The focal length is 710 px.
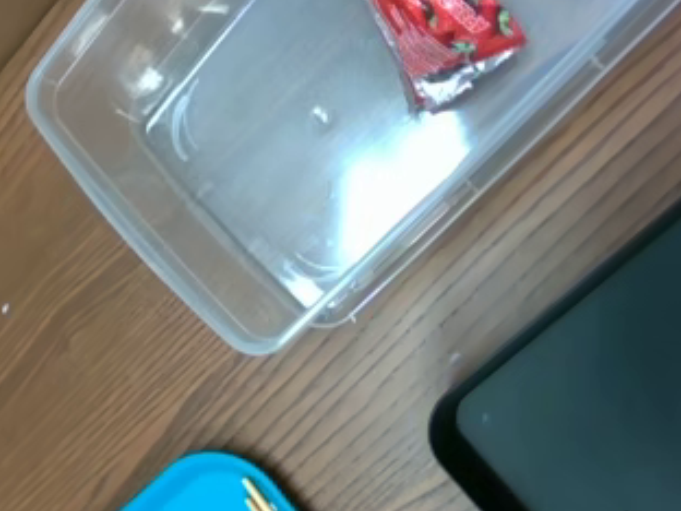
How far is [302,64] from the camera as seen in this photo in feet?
1.383

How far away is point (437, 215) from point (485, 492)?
0.153m

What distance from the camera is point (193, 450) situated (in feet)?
1.416

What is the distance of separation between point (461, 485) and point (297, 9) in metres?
0.286

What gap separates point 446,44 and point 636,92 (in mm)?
101

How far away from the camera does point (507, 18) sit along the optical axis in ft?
1.252

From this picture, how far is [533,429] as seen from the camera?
0.388 metres

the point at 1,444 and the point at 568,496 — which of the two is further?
the point at 1,444

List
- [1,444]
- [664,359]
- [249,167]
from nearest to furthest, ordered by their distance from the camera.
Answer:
[664,359]
[249,167]
[1,444]

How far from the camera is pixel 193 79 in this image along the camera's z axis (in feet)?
1.428

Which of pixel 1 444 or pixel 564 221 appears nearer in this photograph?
pixel 564 221

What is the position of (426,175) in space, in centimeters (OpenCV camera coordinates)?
(4.7, -4.4, 40.5)

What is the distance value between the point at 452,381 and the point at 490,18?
193 millimetres

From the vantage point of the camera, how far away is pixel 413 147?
16.00 inches

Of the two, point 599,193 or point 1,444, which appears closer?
point 599,193

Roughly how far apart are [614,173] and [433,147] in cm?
9.4

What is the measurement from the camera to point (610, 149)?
1.273 ft

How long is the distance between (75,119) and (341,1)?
6.53 inches

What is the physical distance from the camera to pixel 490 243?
0.399m

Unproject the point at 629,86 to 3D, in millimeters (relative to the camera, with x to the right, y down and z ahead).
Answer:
(147, -87, 387)

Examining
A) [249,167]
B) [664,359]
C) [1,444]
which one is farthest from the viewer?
[1,444]

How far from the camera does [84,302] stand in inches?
17.73

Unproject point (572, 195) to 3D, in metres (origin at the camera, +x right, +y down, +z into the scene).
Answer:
(0.121, -0.031, 0.391)
